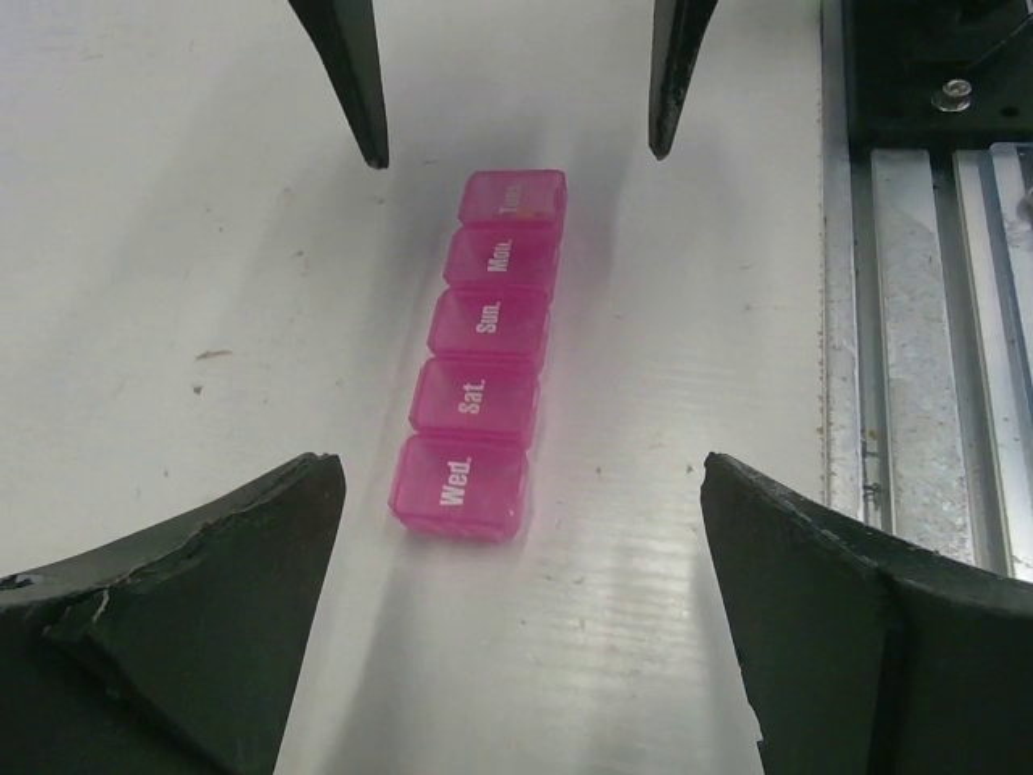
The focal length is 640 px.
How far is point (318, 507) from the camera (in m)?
0.136
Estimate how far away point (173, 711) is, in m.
0.081
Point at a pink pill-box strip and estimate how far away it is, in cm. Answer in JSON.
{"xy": [460, 477], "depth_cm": 19.0}
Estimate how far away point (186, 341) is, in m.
0.264
